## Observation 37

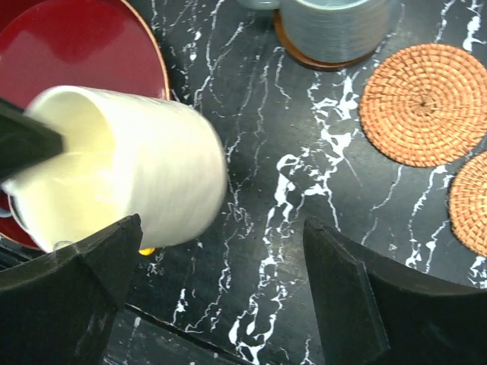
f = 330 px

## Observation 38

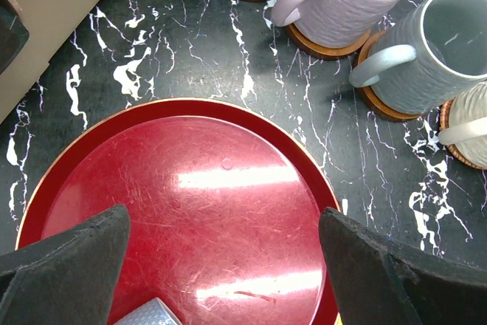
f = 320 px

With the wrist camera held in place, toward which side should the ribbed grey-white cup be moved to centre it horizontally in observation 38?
left
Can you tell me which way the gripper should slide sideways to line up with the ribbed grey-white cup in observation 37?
right
